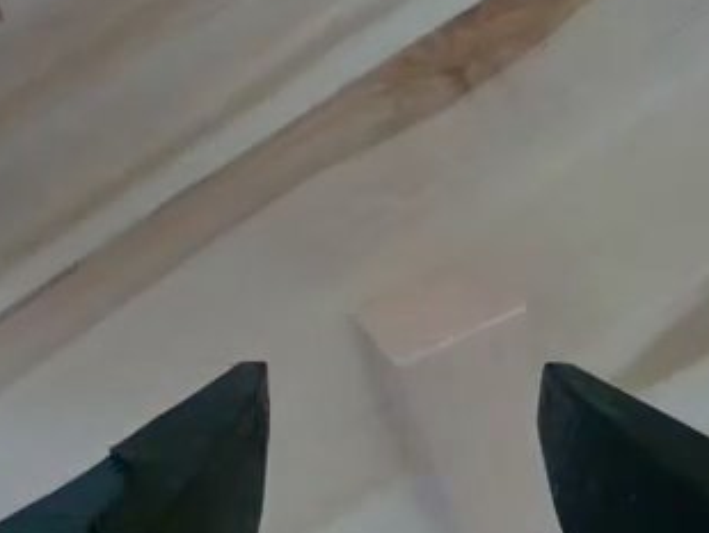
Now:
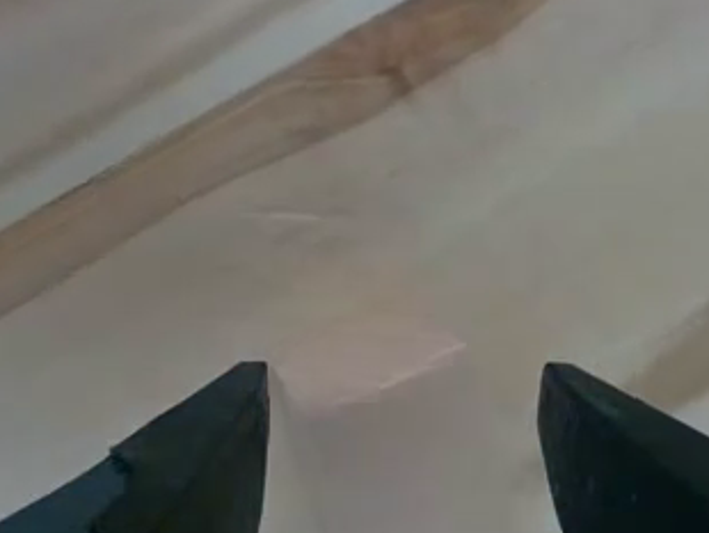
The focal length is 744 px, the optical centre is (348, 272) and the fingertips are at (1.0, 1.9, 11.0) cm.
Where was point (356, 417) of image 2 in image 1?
[428, 367]
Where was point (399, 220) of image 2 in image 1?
[462, 199]
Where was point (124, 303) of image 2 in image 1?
[236, 276]
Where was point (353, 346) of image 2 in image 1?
[425, 307]
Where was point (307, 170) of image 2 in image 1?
[387, 158]
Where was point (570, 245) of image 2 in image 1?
[608, 217]
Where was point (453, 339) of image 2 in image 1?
[508, 300]
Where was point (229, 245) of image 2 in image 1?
[322, 224]
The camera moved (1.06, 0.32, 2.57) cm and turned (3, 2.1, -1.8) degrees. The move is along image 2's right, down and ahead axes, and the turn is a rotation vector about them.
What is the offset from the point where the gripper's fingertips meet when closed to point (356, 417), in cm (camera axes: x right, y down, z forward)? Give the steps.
Match in image 1: (428, 367)
Lens distortion: small
With the camera's turn undone = (428, 367) rotated by (-3, -2.1, 1.8) degrees = (397, 409)
Shift in x = 397 - 356 = 41 px
Pixels from centre = 397 - 348 = 49 px
Depth = (focal length · move right - pixels from centre · move ahead) / shift = (744 · 1.06 - 49 · 2.57) / 41 = (788.64 - 125.93) / 41 = 662.71 / 41 = 16.2 cm
Right of the camera = (x - centre x) · depth / focal length = (356 - 348) · 16.2 / 744 = 0.2 cm
Down from the camera = (y - centre y) · depth / focal length = (417 - 272) · 16.2 / 744 = 3.2 cm
Offset = (right, down, depth) - fingertips = (0.2, 3.2, 16.2) - (1.0, 1.9, 11.0) = (-0.8, 1.3, 5.2) cm
Would the fingertips close on that exact spot? no
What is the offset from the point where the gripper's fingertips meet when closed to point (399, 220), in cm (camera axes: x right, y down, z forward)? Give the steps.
Match in image 1: (462, 199)
Lens distortion: small
With the camera's turn undone = (462, 199) rotated by (-3, -2.1, 1.8) degrees = (435, 242)
Shift in x = 435 - 399 = 36 px
Pixels from centre = 435 - 348 = 87 px
Depth = (focal length · move right - pixels from centre · move ahead) / shift = (744 · 1.06 - 87 · 2.57) / 36 = (788.64 - 223.59) / 36 = 565.05 / 36 = 15.7 cm
Right of the camera = (x - centre x) · depth / focal length = (399 - 348) · 15.7 / 744 = 1.1 cm
Down from the camera = (y - centre y) · depth / focal length = (220 - 272) · 15.7 / 744 = -1.1 cm
Offset = (right, down, depth) - fingertips = (1.1, -1.1, 15.7) - (1.0, 1.9, 11.0) = (0.1, -3.0, 4.7) cm
Would the fingertips close on that exact spot? no
